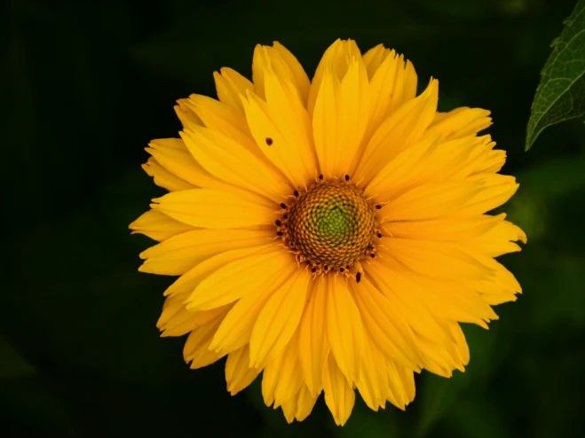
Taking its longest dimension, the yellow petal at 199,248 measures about 0.024 meters.
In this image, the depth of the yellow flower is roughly 0.184 meters.
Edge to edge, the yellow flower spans 0.071 meters.
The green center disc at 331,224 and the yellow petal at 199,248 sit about 0.025 meters from each other.
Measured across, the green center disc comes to 0.017 meters.
